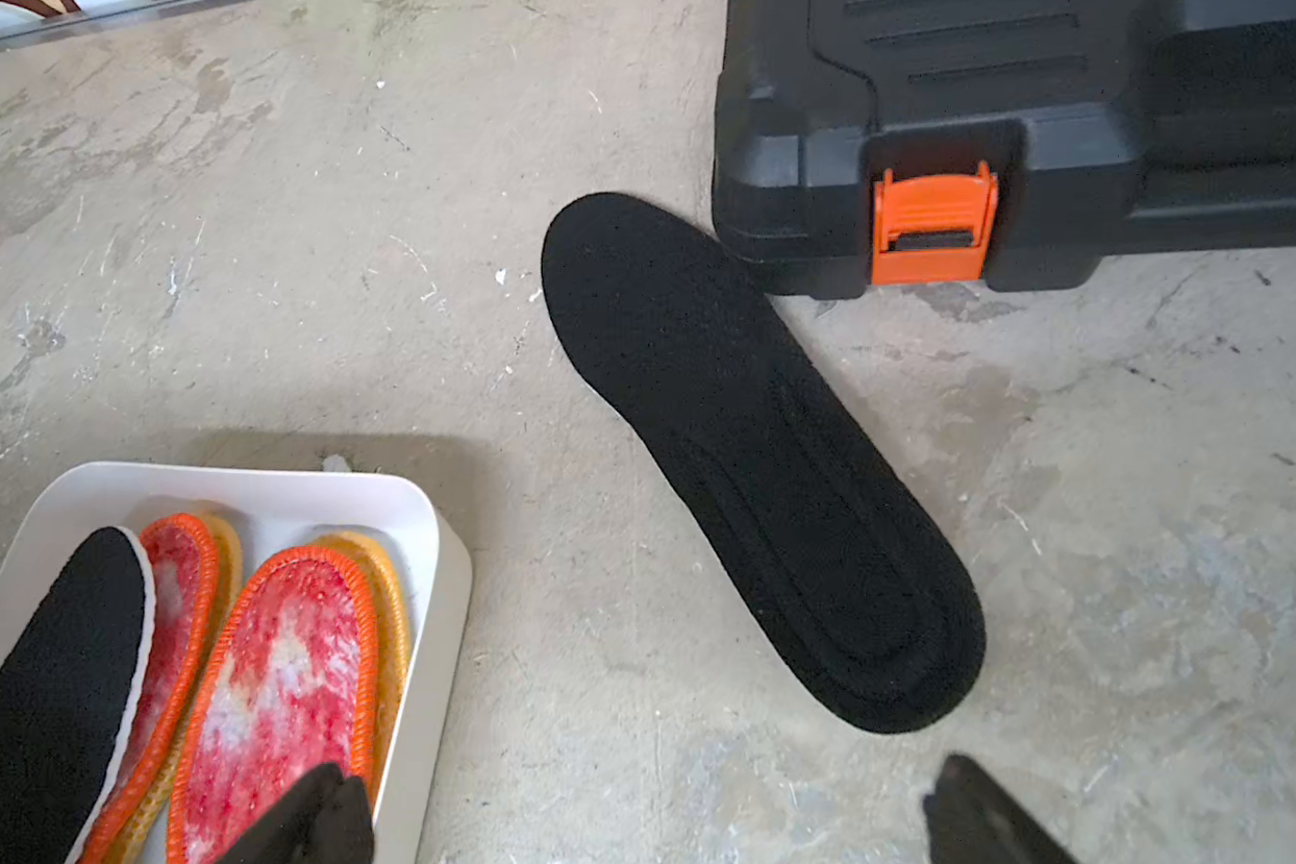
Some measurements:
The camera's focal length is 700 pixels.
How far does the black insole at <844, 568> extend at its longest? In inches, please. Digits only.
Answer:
9.3
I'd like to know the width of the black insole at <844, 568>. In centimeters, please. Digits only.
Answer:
6.6
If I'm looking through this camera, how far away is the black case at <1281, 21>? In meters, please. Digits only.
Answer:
0.202
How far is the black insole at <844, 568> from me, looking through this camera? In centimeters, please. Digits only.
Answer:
23.4
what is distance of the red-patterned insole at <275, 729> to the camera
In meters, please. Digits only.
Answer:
0.243
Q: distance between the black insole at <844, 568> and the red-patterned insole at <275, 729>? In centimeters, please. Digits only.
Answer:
20.2
